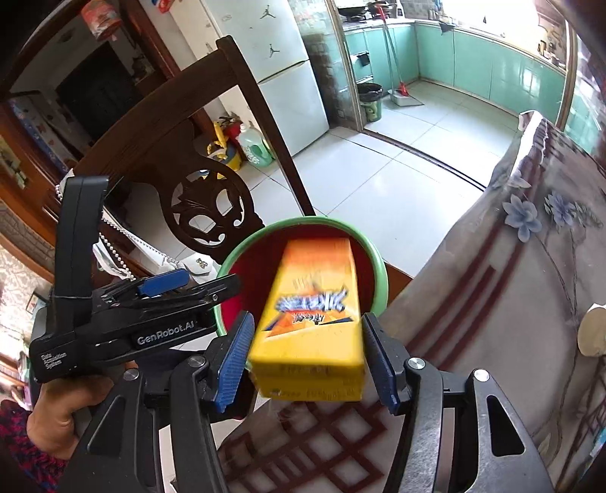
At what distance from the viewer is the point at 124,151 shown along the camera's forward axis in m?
0.262

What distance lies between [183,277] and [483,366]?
0.298 m

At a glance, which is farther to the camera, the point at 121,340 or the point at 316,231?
the point at 316,231

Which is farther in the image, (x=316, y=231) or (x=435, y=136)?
(x=435, y=136)

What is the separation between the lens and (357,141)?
1469 mm

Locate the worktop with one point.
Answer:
(511,284)

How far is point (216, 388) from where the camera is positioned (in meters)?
0.065

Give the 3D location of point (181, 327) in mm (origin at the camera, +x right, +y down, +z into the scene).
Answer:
(-69, 41, 116)

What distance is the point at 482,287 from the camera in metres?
0.163

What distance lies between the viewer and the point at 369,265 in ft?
0.959

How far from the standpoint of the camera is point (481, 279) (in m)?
0.166

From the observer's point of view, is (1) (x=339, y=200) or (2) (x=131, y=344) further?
(1) (x=339, y=200)

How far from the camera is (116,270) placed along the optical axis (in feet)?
0.954

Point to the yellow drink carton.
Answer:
(314, 315)

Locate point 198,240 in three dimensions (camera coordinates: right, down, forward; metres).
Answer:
(-0.206, -0.031, 0.424)

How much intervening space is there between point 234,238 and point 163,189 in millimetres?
182

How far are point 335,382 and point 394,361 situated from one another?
0.032 m

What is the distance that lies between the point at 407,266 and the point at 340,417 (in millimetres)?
921

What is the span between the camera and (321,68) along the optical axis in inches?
49.81
